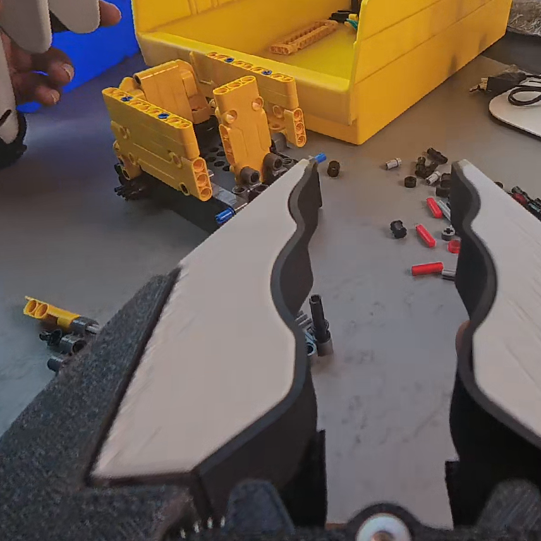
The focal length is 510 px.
Distance of the spot at pixel column 51, row 420 from the lens? (Unit: millimeters) 79 mm
In this picture, how far from the camera is the spot at pixel column 97, row 382? (Unit: millimeters) 83 mm
Tell me the distance from the camera to the spot at pixel column 164, row 347. (Unit: millimeters) 86 mm
Need depth of the spot at pixel column 400, row 249 from the camera. (Unit: millimeters) 261 mm
390 mm — is the spot at pixel column 118, row 43 closer than that to the camera? no
From the camera, how far is the spot at pixel column 148, row 205? (Unit: millimeters) 327 mm
What depth does the camera see the spot at pixel column 182, row 474 at? (Unit: millimeters) 69 mm
What is the distance between the spot at pixel column 148, row 205 and the spot at pixel column 51, row 420, measured point to point? (Unit: millimeters) 258 mm
